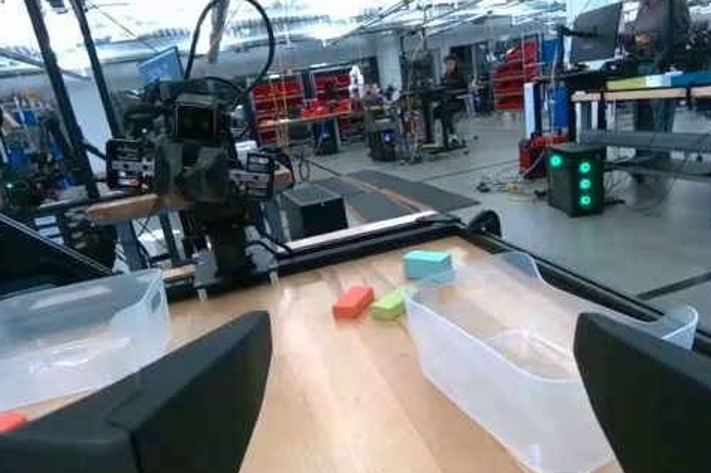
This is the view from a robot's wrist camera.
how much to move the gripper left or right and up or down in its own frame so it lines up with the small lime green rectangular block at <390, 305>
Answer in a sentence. The gripper should go 8 mm right and 193 mm down.
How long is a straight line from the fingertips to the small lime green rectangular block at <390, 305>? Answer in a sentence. The gap is 445 mm.
